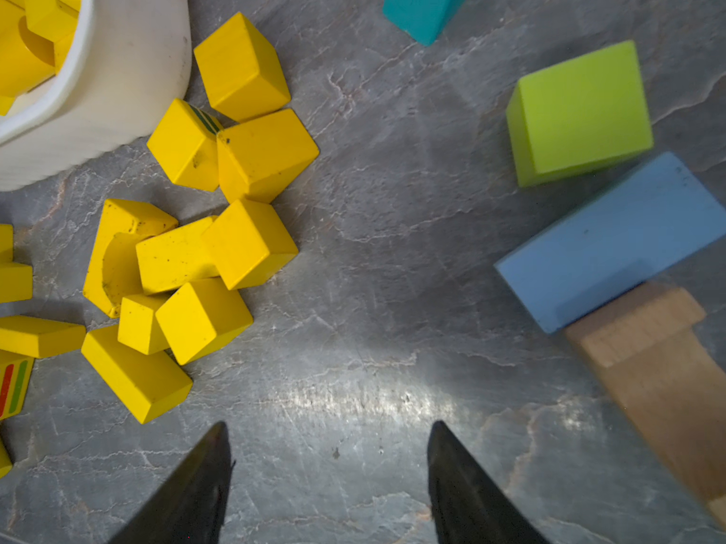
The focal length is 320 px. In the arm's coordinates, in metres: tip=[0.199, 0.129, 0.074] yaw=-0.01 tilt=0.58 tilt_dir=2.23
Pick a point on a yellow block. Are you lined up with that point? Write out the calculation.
Yellow block: at (245, 84)
Spot straight below the gripper: (377, 372)
Gap right in the image ≈ -0.053 m
Gap up in the image ≈ 0.122 m
Image right, in the arm's axes = (cos(yaw), sin(yaw)) = (cos(-0.01), sin(-0.01)) = (1.000, -0.010)
Image up, in the arm's axes = (-sin(yaw), cos(yaw)) = (0.010, 1.000)
Move = gap right * image right + gap up * image up = -0.053 * (1.000, -0.010) + 0.122 * (0.010, 1.000) = (-0.052, 0.123) m
Target = tip + move = (0.199, 0.129) + (-0.052, 0.123) = (0.147, 0.252) m
Distance to move = sqrt((-0.052)^2 + 0.123^2) = 0.134 m
Lined up (within 0.02 m)? 0.134 >= 0.02, so no
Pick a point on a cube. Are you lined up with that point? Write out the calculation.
Cube: at (204, 317)
Spot straight below the gripper: (377, 372)
Gap right in the image ≈ -0.078 m
Gap up in the image ≈ 0.023 m
Image right, in the arm's axes = (cos(yaw), sin(yaw)) = (cos(-0.01), sin(-0.01)) = (1.000, -0.010)
Image up, in the arm's axes = (-sin(yaw), cos(yaw)) = (0.010, 1.000)
Move = gap right * image right + gap up * image up = -0.078 * (1.000, -0.010) + 0.023 * (0.010, 1.000) = (-0.078, 0.024) m
Target = tip + move = (0.199, 0.129) + (-0.078, 0.024) = (0.121, 0.153) m
Distance to move = sqrt((-0.078)^2 + 0.024^2) = 0.082 m
Lined up (within 0.02 m)? 0.082 >= 0.02, so no
